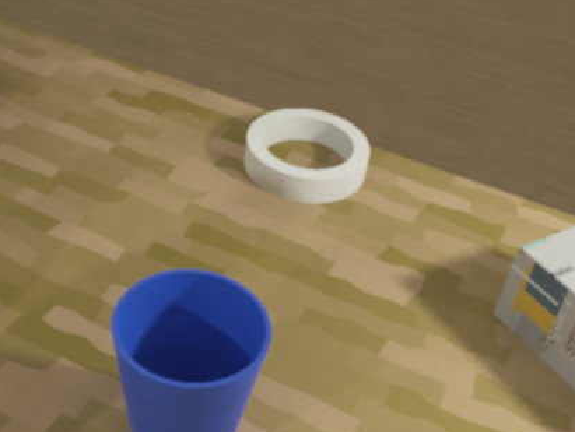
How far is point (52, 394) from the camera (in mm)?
532

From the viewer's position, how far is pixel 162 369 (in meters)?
0.529

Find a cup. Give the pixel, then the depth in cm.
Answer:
(188,347), 52.6 cm

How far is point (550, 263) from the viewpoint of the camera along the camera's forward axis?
0.592 m

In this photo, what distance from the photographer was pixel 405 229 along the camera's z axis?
701mm

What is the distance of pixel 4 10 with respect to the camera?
2644mm

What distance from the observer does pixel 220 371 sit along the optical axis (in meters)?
0.527

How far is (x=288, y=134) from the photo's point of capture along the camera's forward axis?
2.538 ft

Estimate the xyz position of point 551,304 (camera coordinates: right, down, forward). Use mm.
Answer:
(169, 56, 591)

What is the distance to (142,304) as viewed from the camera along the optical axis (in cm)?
49.2
